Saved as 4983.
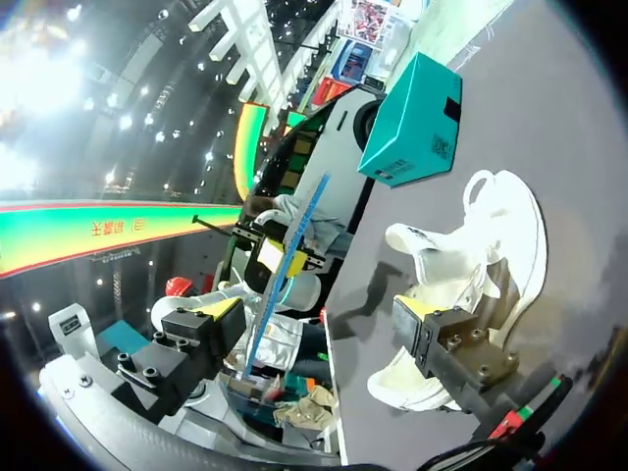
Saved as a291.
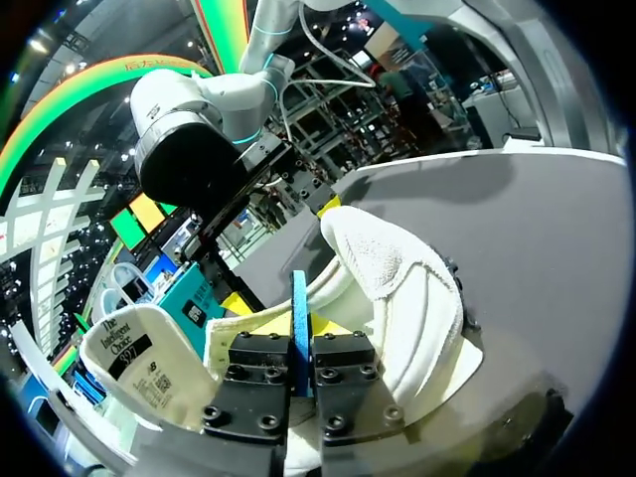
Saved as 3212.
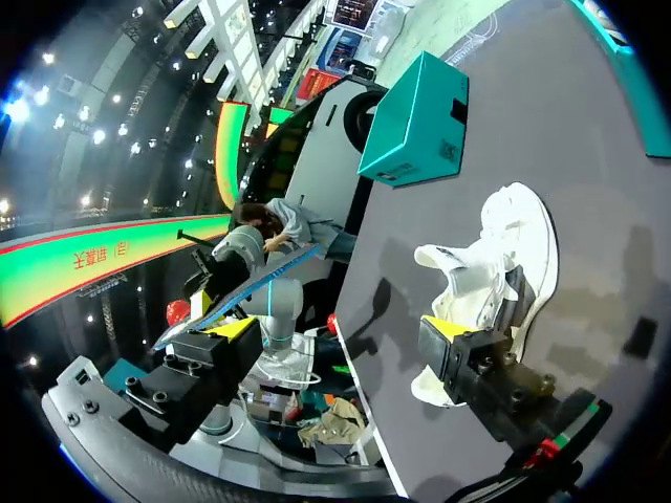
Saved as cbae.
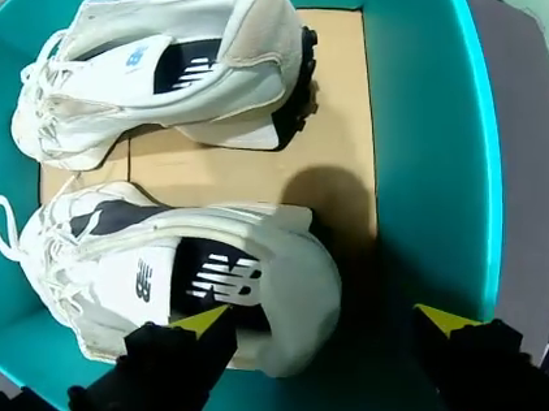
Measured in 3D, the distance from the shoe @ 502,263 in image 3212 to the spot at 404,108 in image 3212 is 0.7 m.
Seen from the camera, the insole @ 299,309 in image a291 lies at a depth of 0.1 m.
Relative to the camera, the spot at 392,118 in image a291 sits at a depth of 2.2 m.
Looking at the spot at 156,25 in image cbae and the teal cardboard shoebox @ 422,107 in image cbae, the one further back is the spot at 156,25 in image cbae.
